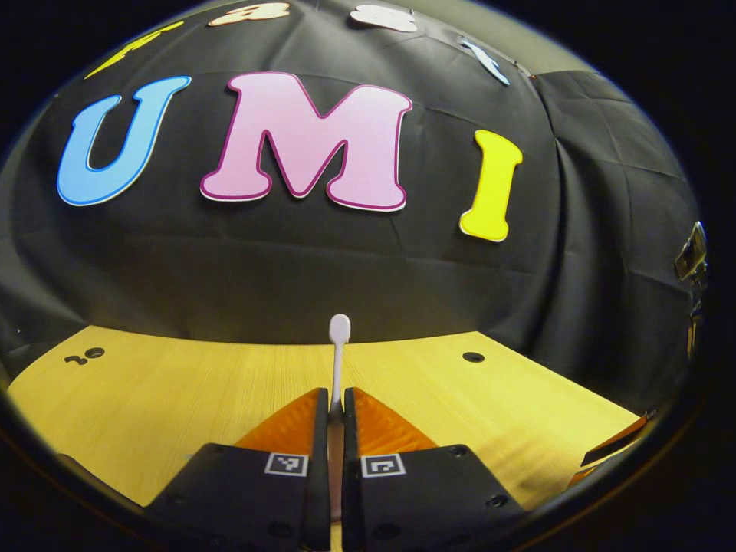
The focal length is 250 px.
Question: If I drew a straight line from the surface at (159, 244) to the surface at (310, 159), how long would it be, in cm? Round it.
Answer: 31

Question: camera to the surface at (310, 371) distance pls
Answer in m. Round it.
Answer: 0.38

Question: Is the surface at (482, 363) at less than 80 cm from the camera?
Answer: Yes.

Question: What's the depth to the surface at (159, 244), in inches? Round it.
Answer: 12

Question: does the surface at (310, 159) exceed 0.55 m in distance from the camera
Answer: No.

